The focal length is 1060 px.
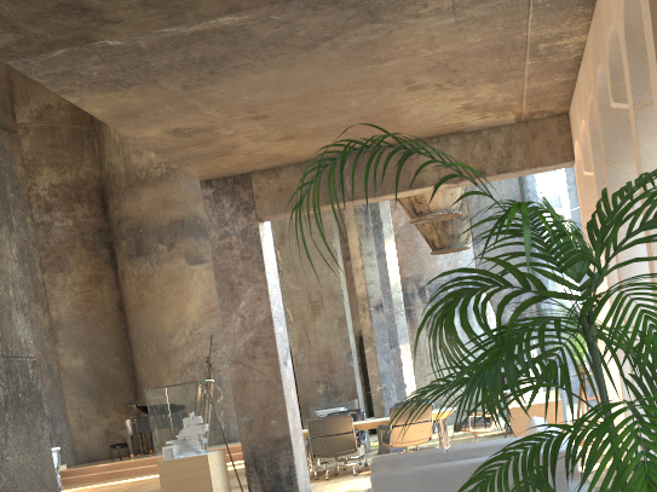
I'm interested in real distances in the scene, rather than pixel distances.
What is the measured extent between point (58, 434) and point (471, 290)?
24938 millimetres

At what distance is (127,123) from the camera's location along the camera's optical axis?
33.0 feet

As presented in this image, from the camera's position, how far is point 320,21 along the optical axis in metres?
8.18

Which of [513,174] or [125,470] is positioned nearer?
[513,174]

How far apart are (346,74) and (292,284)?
10.4 meters

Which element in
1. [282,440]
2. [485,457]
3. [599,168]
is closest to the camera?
[485,457]

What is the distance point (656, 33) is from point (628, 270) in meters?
3.27

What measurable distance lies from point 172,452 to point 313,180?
19986mm

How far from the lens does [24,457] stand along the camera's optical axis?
18.5ft

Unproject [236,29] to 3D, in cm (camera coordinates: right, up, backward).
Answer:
(-65, 150, -810)

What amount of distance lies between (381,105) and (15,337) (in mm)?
5682

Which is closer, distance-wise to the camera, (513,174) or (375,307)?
(513,174)

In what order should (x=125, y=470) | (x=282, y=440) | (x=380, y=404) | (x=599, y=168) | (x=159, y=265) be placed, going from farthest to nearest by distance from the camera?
1. (x=159, y=265)
2. (x=125, y=470)
3. (x=380, y=404)
4. (x=282, y=440)
5. (x=599, y=168)

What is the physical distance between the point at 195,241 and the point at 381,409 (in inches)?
390

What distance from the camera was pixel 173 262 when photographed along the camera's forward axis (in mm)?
26850

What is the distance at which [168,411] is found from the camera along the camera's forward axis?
129 feet

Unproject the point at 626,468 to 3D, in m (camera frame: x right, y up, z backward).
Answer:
(0.63, -0.46, -2.19)

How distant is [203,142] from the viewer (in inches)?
437

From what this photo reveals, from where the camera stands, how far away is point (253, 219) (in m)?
12.7

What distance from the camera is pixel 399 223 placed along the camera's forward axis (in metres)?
26.0

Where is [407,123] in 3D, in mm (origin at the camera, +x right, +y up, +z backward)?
(825, 1241, -11624)

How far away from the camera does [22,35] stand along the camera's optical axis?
19.4 feet
